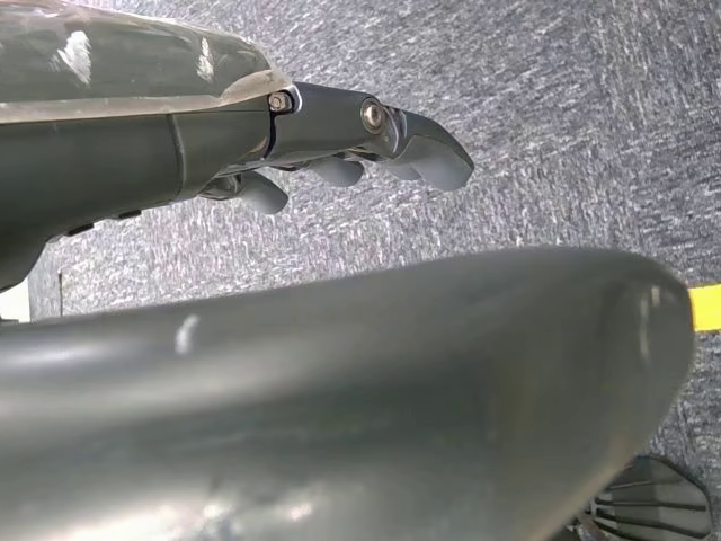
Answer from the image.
What's the camera depth reading for the point at (128,256)?
1.031 m
Range to the point at (113,273)?
1.066 m
Where along the depth axis is the point at (695,253), counting from the camera?
0.494 m
Estimate the true distance between the point at (632,43) and the point at (695,253).
0.227 m
does the point at (714,324) sit further than 0.3 m away from the lens
yes
